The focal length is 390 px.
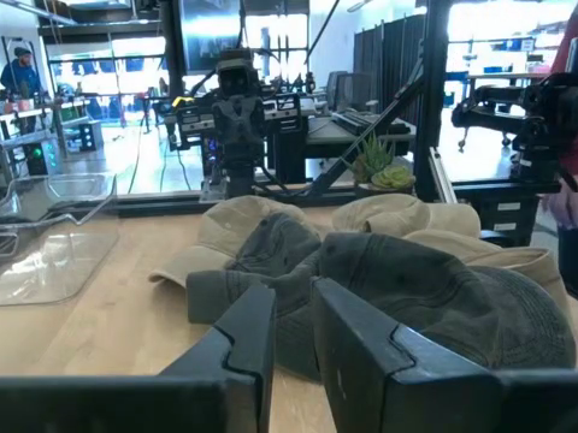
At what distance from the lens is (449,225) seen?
1.926 feet

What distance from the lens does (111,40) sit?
4486mm

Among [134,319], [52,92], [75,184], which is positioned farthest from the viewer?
[52,92]

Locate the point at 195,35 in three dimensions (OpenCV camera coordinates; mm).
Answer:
(-275, -531, 1123)

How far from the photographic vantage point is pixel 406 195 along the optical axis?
629 mm

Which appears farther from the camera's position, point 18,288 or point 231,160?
point 231,160

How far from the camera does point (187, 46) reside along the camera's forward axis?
3.604 feet

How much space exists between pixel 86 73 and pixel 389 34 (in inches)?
146.09

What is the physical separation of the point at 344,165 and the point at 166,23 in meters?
0.71

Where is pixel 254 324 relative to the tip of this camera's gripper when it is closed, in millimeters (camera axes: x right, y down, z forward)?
(-7, 1, -34)

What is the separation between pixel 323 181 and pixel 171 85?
653 millimetres

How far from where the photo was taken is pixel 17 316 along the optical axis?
413 millimetres

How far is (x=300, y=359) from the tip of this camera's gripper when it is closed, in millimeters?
236

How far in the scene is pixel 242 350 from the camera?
6.5 cm

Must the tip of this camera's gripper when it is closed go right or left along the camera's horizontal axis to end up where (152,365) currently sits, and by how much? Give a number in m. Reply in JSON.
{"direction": "left", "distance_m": 0.126}

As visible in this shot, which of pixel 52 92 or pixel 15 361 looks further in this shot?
pixel 52 92

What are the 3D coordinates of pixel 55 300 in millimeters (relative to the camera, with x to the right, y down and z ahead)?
(-283, 102, 447)

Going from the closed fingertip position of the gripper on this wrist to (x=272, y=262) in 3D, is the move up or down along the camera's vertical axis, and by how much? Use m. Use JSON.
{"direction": "down", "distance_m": 0.030}

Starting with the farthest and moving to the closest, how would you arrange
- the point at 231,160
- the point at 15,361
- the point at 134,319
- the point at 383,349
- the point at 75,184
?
the point at 231,160
the point at 75,184
the point at 134,319
the point at 15,361
the point at 383,349

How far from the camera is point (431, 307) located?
326 mm

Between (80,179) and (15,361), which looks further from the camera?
(80,179)

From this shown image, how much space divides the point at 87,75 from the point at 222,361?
17.577ft

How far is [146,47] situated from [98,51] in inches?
23.13

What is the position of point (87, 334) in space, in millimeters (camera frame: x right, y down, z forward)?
(-210, 123, 385)

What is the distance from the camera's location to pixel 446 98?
29.93 inches

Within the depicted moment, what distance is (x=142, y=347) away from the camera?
0.37 metres

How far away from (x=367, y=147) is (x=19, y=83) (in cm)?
503.6
